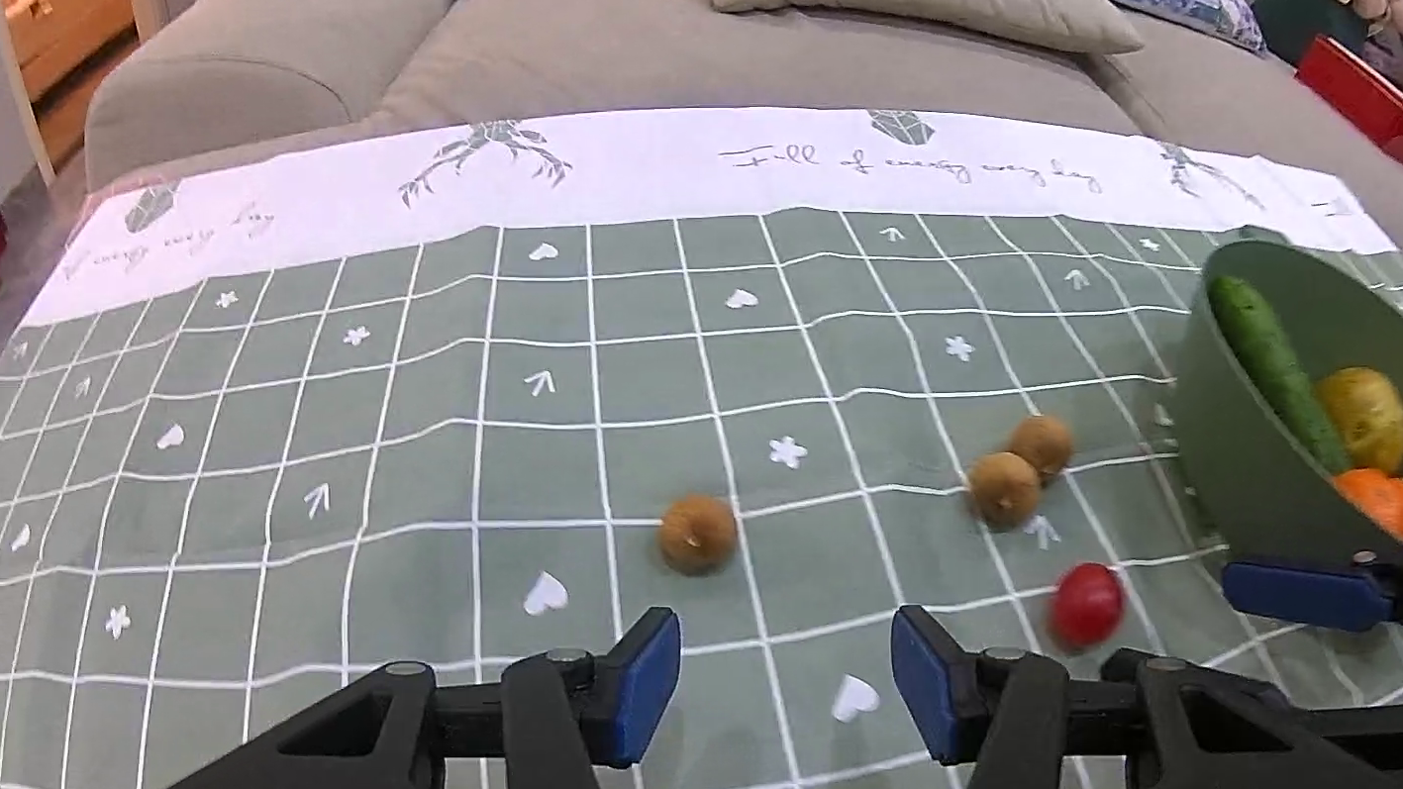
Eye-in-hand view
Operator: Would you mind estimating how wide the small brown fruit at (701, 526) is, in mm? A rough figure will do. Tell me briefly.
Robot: Approximately 26 mm.
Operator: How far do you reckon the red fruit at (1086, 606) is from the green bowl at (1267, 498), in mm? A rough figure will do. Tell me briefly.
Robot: approx 84 mm
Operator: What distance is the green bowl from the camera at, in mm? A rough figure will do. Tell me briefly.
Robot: Around 233 mm.
